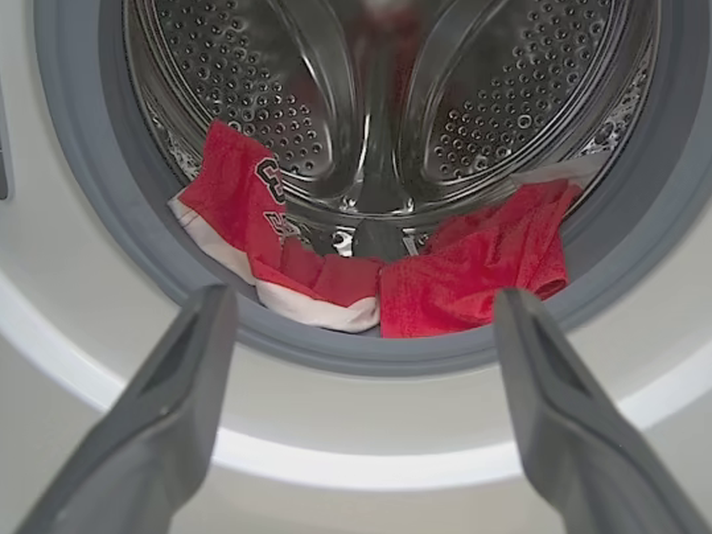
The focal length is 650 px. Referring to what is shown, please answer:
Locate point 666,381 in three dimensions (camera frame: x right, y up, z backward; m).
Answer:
(0.169, -0.062, -0.346)

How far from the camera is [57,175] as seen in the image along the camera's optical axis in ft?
0.985

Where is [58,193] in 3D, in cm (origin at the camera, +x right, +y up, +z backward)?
(-13.9, 3.4, -30.5)

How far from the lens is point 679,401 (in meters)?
0.352

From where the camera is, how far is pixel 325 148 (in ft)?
2.170

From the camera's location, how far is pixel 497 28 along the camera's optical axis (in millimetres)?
589

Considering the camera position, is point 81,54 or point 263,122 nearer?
point 81,54

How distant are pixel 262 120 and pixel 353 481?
15.21 inches

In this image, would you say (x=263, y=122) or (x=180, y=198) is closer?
(x=180, y=198)

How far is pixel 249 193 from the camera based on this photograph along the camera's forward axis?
36.5cm

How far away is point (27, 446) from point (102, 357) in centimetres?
8.3

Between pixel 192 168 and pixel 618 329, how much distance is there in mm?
245

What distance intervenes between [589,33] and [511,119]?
0.107 meters

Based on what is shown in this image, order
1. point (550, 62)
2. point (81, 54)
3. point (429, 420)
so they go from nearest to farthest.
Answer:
point (81, 54), point (429, 420), point (550, 62)

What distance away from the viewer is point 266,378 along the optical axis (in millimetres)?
365

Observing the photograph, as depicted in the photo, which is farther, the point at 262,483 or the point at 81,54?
the point at 262,483

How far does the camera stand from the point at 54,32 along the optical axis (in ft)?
0.881

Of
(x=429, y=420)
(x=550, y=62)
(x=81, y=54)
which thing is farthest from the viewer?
(x=550, y=62)

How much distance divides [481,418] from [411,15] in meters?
0.375

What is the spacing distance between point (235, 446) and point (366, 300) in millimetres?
117

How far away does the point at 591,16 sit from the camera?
0.576m

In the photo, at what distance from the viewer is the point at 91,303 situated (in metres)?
0.334

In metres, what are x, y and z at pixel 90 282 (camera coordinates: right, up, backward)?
(-0.133, -0.008, -0.329)
